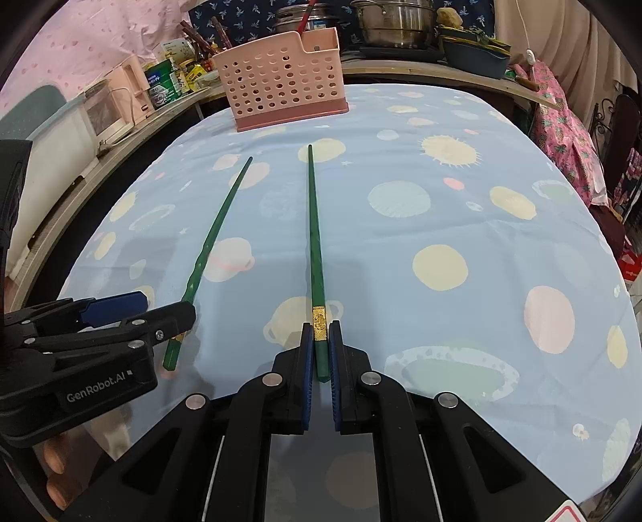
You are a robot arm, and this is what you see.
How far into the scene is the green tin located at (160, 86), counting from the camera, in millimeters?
561 millimeters
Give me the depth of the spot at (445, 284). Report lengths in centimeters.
13.3 centimeters
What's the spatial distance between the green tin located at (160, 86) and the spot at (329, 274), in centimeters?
97.2 centimeters
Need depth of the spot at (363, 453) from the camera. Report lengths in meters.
0.089 meters
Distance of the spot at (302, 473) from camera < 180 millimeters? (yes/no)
yes
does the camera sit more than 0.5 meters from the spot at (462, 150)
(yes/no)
no
